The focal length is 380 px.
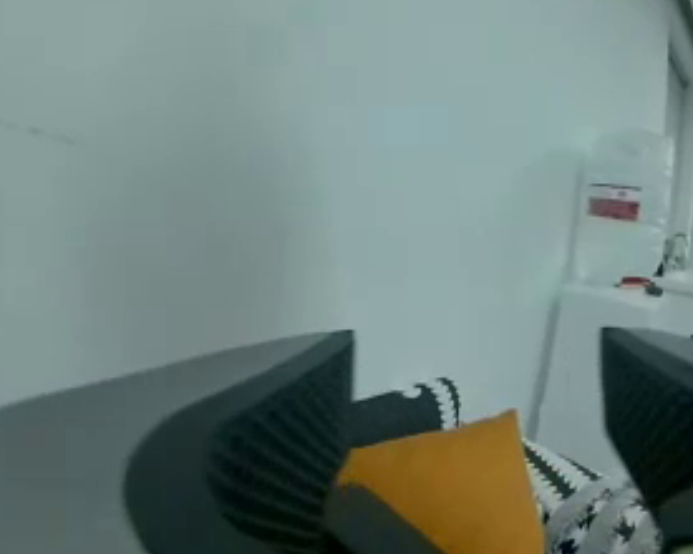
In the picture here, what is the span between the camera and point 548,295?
1083 mm

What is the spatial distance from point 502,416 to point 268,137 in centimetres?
60.5

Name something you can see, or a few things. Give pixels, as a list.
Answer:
- orange cushion (452, 512)

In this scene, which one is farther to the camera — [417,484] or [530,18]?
[530,18]

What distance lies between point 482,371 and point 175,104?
87.7 centimetres

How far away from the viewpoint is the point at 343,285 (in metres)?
0.68

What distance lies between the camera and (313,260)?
641 mm

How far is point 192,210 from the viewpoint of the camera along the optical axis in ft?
1.73

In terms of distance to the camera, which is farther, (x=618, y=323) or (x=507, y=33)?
(x=618, y=323)

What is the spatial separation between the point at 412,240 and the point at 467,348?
1.115 feet

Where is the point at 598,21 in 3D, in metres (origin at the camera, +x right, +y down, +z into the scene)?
(0.866, -0.898, 0.940)

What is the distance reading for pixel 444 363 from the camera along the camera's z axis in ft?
2.87

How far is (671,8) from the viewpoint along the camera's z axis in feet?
4.73

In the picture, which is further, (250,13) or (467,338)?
(467,338)

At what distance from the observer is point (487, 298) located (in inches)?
35.79

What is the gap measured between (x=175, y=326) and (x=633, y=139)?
1.17 meters

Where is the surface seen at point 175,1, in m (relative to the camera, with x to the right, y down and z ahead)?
(-0.249, -0.324, 0.421)

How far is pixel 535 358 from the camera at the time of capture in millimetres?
1119
